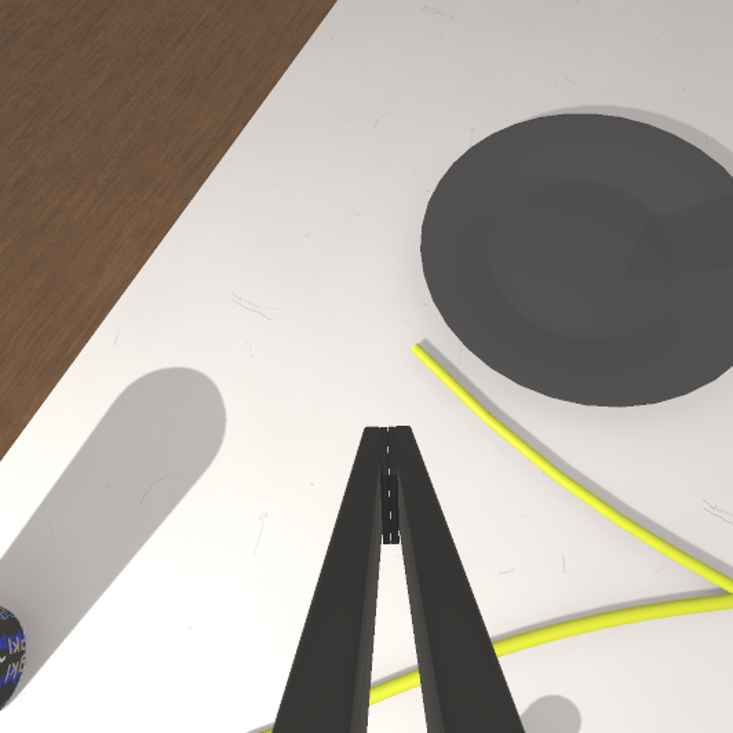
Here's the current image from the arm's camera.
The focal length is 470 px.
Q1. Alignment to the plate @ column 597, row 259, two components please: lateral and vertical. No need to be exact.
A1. right 129 mm, then up 35 mm

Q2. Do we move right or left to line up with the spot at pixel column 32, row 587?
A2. left

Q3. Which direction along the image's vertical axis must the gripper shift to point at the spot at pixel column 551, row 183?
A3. up

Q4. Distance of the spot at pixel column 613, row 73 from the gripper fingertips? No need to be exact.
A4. approx. 349 mm

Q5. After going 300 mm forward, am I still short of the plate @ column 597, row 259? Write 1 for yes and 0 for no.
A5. 0

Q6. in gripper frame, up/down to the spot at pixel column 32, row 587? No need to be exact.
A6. down 125 mm

